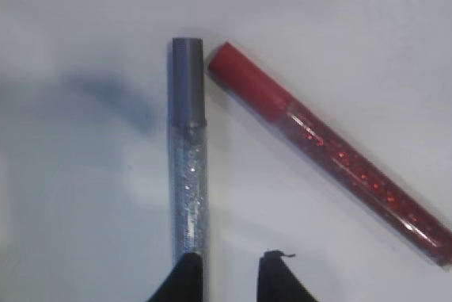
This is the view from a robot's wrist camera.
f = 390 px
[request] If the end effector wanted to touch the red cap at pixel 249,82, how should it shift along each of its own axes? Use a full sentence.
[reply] It's 1 cm right, 5 cm up and 5 cm forward in the gripper's frame.
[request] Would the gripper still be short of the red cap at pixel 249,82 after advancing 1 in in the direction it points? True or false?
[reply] True
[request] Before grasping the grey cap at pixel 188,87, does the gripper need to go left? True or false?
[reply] True
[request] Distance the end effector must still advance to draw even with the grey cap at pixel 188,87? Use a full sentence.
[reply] The fingertips would draw even with the grey cap at pixel 188,87 after a forward move of 5 cm.
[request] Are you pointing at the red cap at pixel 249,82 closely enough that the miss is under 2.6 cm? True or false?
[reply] False
